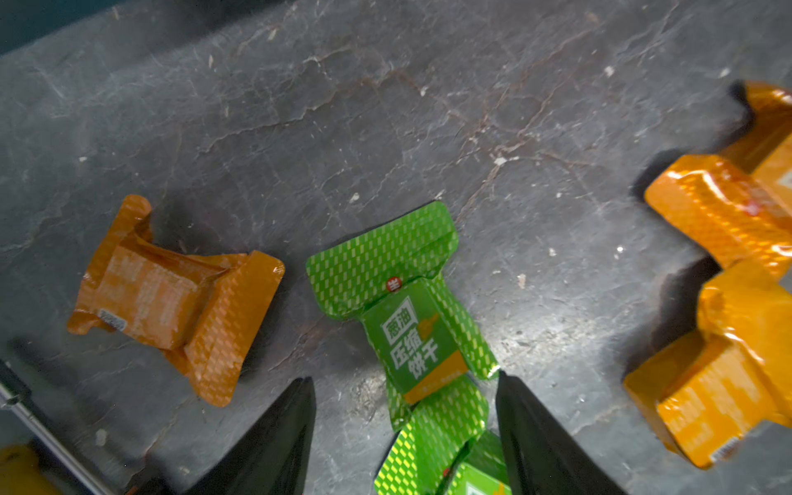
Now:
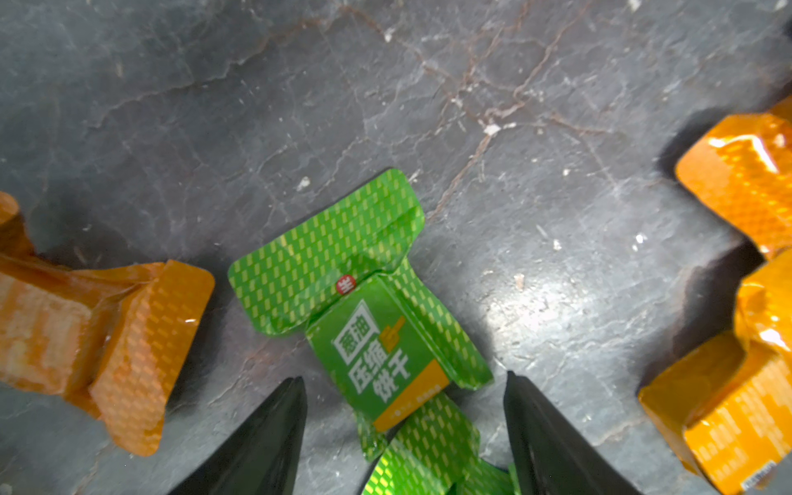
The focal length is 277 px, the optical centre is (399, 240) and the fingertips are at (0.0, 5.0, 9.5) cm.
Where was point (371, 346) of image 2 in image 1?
[410, 333]
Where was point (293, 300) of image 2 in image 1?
[350, 291]
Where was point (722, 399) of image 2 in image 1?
[688, 379]
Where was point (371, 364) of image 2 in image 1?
[409, 347]
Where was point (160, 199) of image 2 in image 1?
[246, 205]
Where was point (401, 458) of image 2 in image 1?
[423, 422]
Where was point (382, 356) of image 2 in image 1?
[417, 341]
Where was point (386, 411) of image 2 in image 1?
[416, 386]
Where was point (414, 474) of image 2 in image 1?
[434, 435]
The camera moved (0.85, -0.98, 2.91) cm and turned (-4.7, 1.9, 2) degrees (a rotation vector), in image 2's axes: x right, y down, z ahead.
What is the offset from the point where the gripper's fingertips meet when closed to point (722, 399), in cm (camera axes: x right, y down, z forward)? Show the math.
In image 1: (688, 379)
Lens distortion: small
Without the rotation = (688, 379) rotated by (4.7, -1.9, -2) degrees = (664, 339)
Shift in y = 339 - 399 = -60 px
Pixels from centre = 339 - 240 = 99 px
Depth = (focal length * move down - pixels from centre * move ahead) / shift = (277 * (-0.98) - 99 * 2.91) / (-60) = (-271.46 - 288.09) / (-60) = -559.55 / (-60) = 9.3 cm
Right of the camera: about 10.9 cm
Down from the camera: about 5.1 cm
Offset = (right, down, depth) - fingertips = (10.9, 5.1, 9.3) - (0.0, 5.0, 9.5) = (10.9, 0.1, -0.2) cm
Between the fingers? no
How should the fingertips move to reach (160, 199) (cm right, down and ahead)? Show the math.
In image 1: (246, 205)
Lens distortion: small
Without the rotation = (246, 205) rotated by (4.7, -1.9, -2) degrees = (230, 186)
Shift in x = 230 - 160 = 70 px
Pixels from centre = 230 - 399 = -169 px
Depth = (focal length * move right - pixels from centre * move ahead) / shift = (277 * 0.85 - (-169) * 2.91) / 70 = (235.45 - (-491.79)) / 70 = 727.24 / 70 = 10.4 cm
Right of the camera = (x - centre x) * depth / focal length = (160 - 399) * 10.4 / 277 = -9.0 cm
Down from the camera = (y - centre y) * depth / focal length = (199 - 240) * 10.4 / 277 = -1.5 cm
Offset = (right, down, depth) - fingertips = (-9.0, -1.5, 10.4) - (0.0, 5.0, 9.5) = (-9.0, -6.5, 0.9) cm
Between the fingers? no
